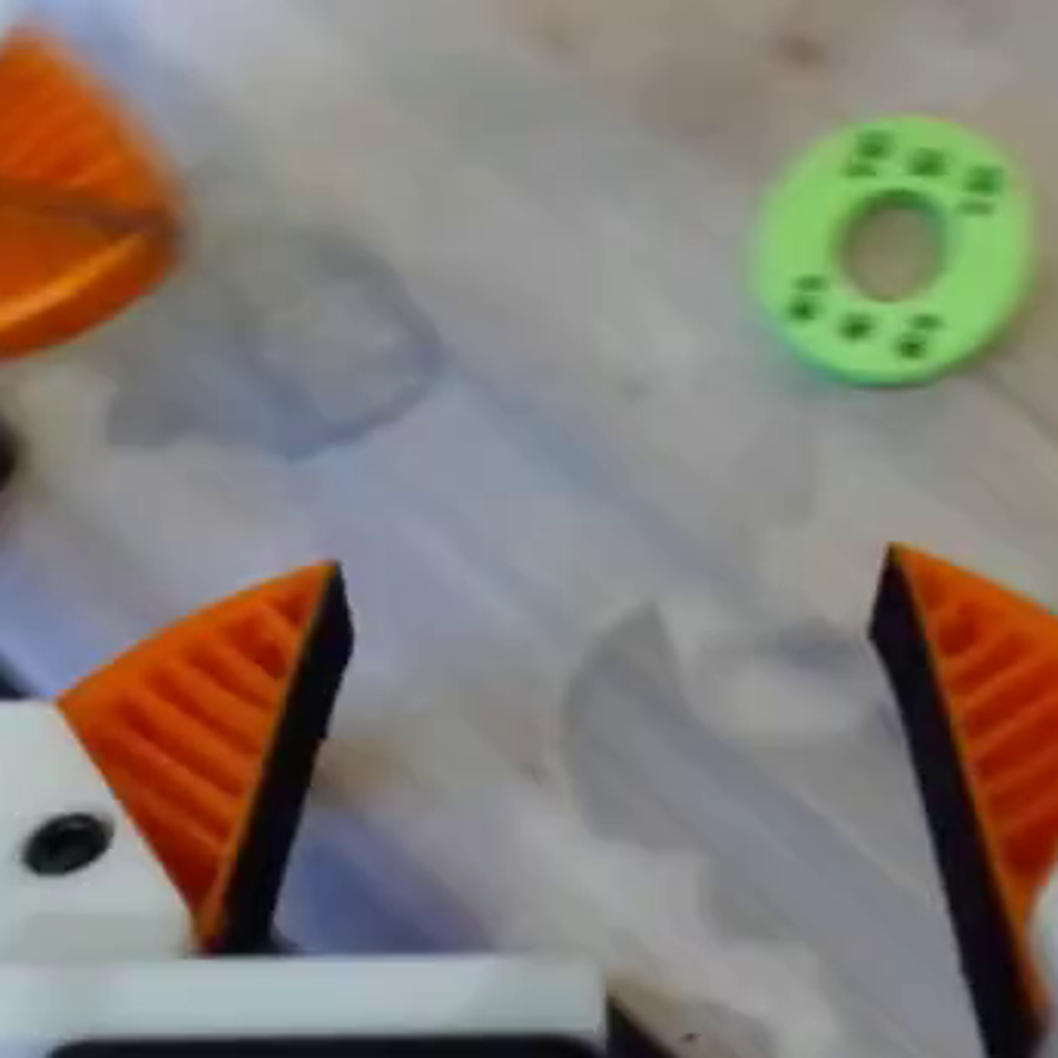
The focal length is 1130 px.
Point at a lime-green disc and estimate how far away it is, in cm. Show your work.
Position in the image: (905, 158)
Edges: (755, 250), (1031, 250)
Size in pixels = 1031 - 755 = 276 px
Real size ≈ 8.9 cm
Distance = focal length · real size / size in pixels = 1130 · 8.9 / 276 = 36.4 cm
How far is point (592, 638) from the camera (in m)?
0.408
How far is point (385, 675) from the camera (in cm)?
42.2
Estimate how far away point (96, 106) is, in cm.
26.5
